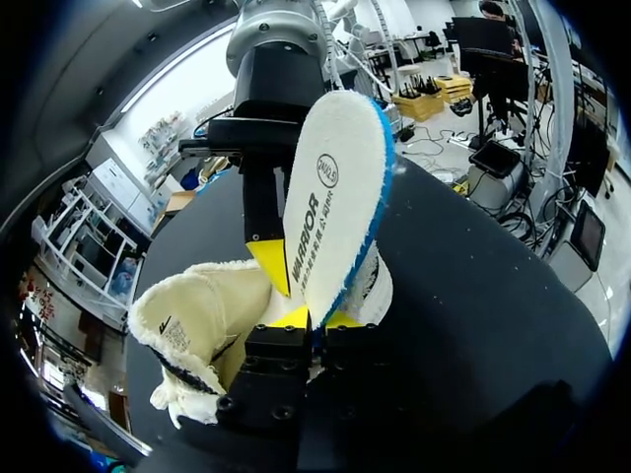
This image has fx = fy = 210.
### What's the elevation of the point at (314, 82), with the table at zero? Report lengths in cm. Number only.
14.7

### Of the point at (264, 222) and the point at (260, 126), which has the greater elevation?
point at (260, 126)

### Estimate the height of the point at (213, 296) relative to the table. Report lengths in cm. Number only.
8.0

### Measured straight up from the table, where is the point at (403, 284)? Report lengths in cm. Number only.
0.0

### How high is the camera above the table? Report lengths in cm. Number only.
16.3

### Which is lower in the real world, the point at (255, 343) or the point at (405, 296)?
point at (405, 296)

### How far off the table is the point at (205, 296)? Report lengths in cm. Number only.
8.4

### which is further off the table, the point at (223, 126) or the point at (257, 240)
point at (223, 126)

